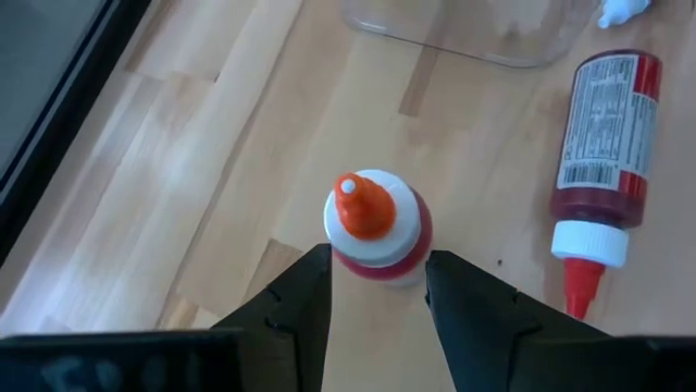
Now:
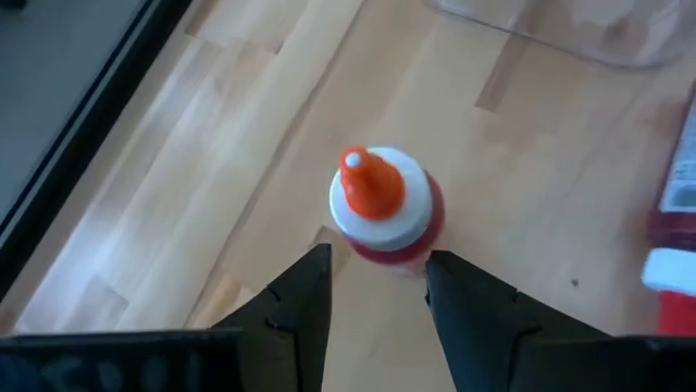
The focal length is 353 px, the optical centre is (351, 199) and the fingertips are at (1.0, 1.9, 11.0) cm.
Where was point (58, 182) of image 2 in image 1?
[3, 226]
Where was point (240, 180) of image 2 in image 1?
[190, 204]
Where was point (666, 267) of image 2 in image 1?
[567, 237]
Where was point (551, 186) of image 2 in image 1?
[471, 178]
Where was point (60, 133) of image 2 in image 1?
[5, 172]
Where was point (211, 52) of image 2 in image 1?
[152, 86]
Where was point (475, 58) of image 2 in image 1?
[394, 70]
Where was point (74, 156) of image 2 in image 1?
[20, 198]
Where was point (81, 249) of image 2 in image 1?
[33, 292]
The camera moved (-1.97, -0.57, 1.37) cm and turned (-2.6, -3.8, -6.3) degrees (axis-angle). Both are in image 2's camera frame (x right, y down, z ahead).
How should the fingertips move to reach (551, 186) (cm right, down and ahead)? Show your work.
Same point in image 1: (471, 178)
Lens distortion: small
With the camera's turn undone = (471, 178) rotated by (2.6, 3.8, 6.3) degrees = (501, 176)
Disparity in x = 501 - 551 = -50 px
Pixels from centre = 501 - 351 = 150 px
Depth = (focal length × move right - pixels from centre × move ahead) / disparity = (353 × (-1.97) - 150 × 1.37) / (-50) = (-695.41 - 205.5) / (-50) = -900.91 / (-50) = 18.0 cm
Right of the camera = (x - centre x) × depth / focal length = (551 - 351) × 18.0 / 353 = 10.2 cm
Down from the camera = (y - centre y) × depth / focal length = (186 - 199) × 18.0 / 353 = -0.7 cm
From the fingertips = (right, down, depth) - fingertips = (10.2, -0.7, 18.0) - (1.0, 1.9, 11.0) = (9.2, -2.6, 7.0) cm
Between the fingers? no
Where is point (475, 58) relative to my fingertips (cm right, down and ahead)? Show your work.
Same point in image 1: (394, 70)
Lens distortion: small
With the camera's turn undone = (394, 70) rotated by (2.6, 3.8, 6.3) degrees = (434, 57)
Disparity in x = 434 - 475 = -41 px
Pixels from centre = 434 - 351 = 83 px
Depth = (focal length × move right - pixels from centre × move ahead) / disparity = (353 × (-1.97) - 83 × 1.37) / (-41) = (-695.41 - 113.71) / (-41) = -809.12 / (-41) = 19.7 cm
Right of the camera = (x - centre x) × depth / focal length = (475 - 351) × 19.7 / 353 = 6.9 cm
Down from the camera = (y - centre y) × depth / focal length = (58 - 199) × 19.7 / 353 = -7.9 cm
From the fingertips = (right, down, depth) - fingertips = (6.9, -7.9, 19.7) - (1.0, 1.9, 11.0) = (5.9, -9.8, 8.7) cm
Between the fingers? no
